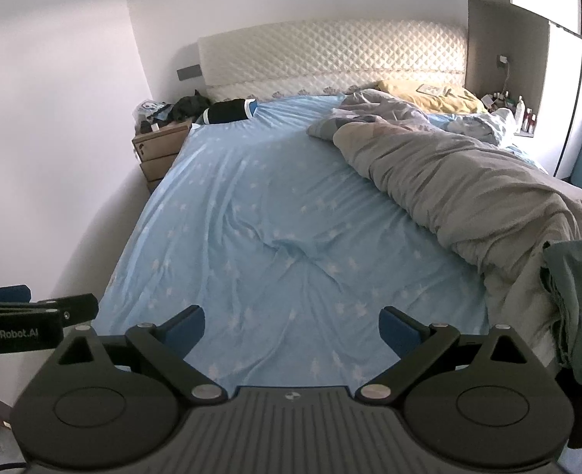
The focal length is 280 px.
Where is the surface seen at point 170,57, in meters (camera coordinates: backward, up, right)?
(-1.497, 1.182, -0.791)

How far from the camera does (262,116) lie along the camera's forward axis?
146.6 centimetres

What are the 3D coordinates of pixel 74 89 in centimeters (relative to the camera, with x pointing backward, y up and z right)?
(-93.3, 70.2, -102.9)

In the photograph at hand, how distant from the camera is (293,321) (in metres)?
0.58

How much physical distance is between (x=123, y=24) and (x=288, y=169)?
1539 millimetres

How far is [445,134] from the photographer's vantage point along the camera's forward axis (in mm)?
678

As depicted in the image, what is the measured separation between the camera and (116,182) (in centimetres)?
134.7

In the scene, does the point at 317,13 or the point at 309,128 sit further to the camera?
the point at 317,13

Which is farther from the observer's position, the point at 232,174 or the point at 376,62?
the point at 376,62

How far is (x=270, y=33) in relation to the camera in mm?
1356

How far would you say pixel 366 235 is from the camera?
2.353 ft

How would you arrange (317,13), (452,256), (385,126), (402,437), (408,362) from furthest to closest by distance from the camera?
(317,13), (385,126), (452,256), (408,362), (402,437)

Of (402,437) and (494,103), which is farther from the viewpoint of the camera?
(494,103)

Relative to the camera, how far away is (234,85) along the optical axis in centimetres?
157.1

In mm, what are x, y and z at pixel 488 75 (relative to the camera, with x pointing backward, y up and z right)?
(-1393, 1115, 1371)

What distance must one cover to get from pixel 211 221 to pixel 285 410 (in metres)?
0.83

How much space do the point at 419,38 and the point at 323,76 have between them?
663mm

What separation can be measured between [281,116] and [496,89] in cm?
156.5

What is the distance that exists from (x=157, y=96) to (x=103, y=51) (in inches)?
24.27

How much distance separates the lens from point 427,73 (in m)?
1.43

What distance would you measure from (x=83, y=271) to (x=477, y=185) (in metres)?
1.47

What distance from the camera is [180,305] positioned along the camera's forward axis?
0.64 metres

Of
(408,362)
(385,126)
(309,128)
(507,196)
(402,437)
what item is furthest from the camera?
(309,128)
